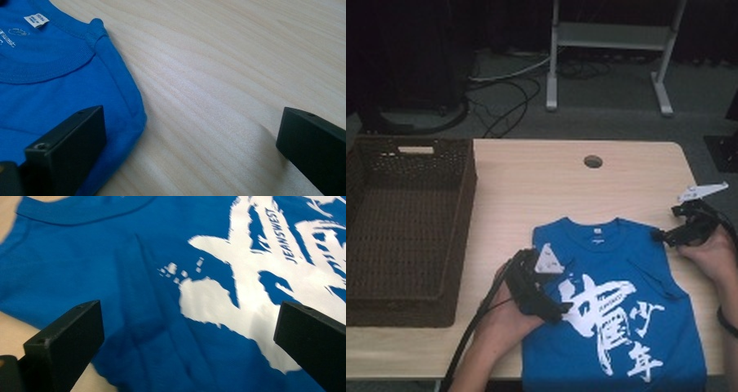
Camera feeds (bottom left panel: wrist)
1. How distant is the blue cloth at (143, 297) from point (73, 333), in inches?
2 inches
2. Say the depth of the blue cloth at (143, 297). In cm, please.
11 centimetres
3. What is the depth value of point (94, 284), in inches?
5 inches
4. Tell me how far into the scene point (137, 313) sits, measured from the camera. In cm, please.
11 centimetres
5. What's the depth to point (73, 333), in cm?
6 centimetres
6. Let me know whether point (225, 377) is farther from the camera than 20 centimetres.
no
